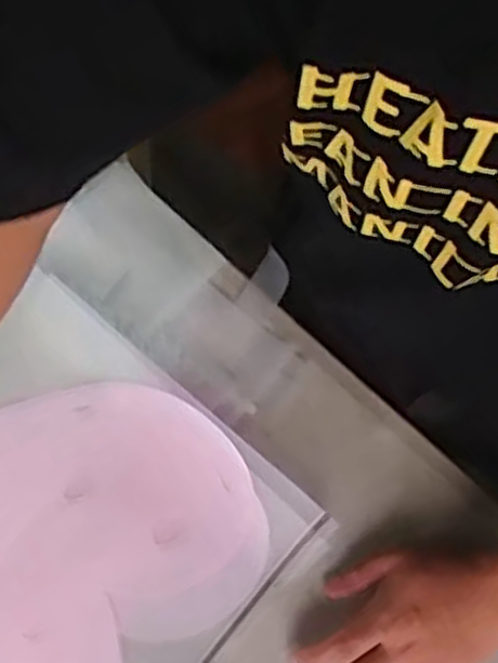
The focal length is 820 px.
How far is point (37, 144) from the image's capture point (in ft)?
1.127

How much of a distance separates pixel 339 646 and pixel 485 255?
12.99 inches

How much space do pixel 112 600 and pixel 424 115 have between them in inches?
17.34

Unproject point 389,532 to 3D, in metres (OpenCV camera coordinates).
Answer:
(0.102, 0.148, 0.598)

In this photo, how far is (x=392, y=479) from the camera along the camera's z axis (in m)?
0.614

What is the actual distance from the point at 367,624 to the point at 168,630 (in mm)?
146

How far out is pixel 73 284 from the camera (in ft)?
2.070

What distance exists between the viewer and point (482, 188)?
0.301 m

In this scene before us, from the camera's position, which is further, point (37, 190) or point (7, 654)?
point (7, 654)

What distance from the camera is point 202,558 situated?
1.960ft

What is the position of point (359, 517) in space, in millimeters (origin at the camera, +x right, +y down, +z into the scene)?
(82, 138, 605)

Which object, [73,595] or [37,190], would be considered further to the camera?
[73,595]

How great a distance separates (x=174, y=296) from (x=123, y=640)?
26.1 centimetres

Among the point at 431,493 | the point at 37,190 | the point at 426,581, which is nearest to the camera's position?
the point at 37,190

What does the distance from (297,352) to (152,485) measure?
0.150 m

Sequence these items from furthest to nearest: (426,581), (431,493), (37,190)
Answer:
(431,493) → (426,581) → (37,190)

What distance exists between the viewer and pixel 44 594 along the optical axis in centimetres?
58.7

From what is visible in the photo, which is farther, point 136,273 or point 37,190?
point 136,273

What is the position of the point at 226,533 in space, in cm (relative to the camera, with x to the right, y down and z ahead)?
(-1.7, 15.0, 59.9)

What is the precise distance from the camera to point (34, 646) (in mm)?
577

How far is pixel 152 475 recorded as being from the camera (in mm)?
607

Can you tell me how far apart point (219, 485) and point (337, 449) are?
0.309 feet

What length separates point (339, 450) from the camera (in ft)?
2.038
